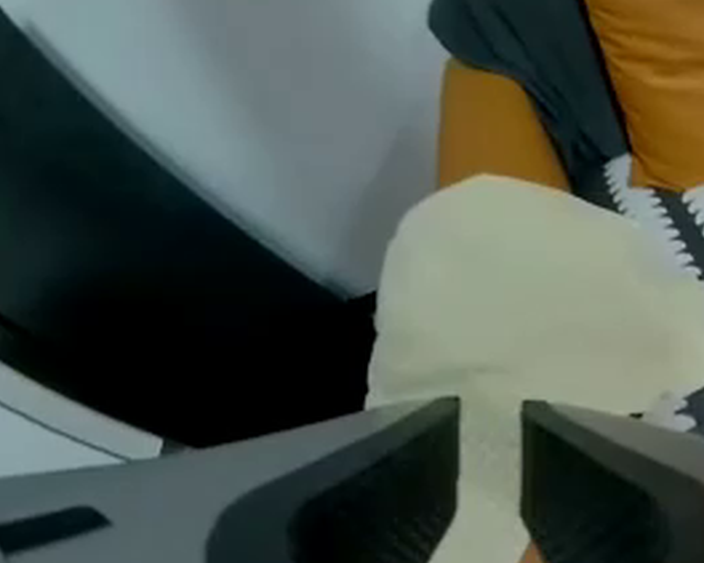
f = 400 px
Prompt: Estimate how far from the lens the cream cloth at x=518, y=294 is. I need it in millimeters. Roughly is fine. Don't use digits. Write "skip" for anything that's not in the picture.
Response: two hundred five millimetres

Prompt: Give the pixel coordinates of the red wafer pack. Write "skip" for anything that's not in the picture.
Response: skip

